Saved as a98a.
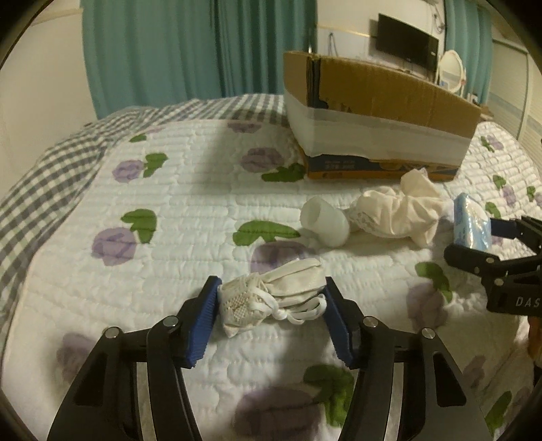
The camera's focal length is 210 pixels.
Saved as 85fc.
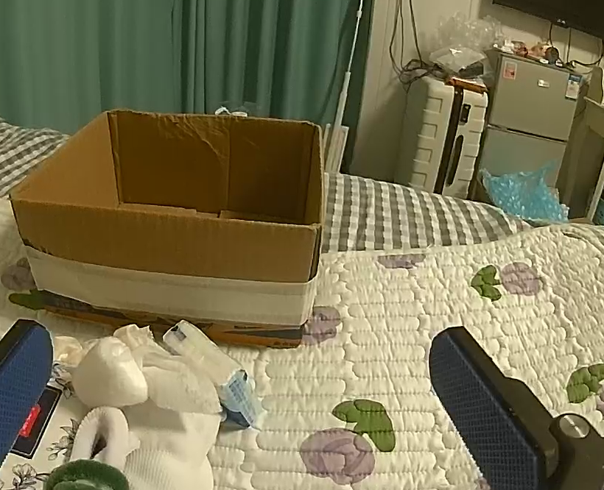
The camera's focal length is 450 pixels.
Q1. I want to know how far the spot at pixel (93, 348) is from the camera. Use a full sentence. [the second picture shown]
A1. The camera is separated from the spot at pixel (93, 348) by 21 cm.

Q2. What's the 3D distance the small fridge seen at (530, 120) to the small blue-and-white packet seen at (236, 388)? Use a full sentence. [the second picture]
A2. Measured point to point, the small fridge seen at (530, 120) and the small blue-and-white packet seen at (236, 388) are 180 cm apart.

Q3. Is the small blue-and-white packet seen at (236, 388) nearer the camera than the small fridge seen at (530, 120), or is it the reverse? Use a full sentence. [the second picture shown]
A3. Comparing the small blue-and-white packet seen at (236, 388) with the small fridge seen at (530, 120), the nearer to the camera is the small blue-and-white packet.

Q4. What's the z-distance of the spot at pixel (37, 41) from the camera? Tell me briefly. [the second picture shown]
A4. The spot at pixel (37, 41) sits 102 cm from the camera.

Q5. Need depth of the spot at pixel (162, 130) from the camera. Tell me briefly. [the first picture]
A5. The depth of the spot at pixel (162, 130) is 24 cm.

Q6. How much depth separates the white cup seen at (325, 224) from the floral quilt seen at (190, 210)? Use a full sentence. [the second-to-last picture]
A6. The range offset of the floral quilt seen at (190, 210) beyond the white cup seen at (325, 224) is 4 cm.

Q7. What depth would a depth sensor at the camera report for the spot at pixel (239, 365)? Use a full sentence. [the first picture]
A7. In camera coordinates, the spot at pixel (239, 365) has a depth of 9 cm.

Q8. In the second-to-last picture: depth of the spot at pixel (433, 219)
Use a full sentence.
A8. The z-distance from the camera to the spot at pixel (433, 219) is 12 cm.

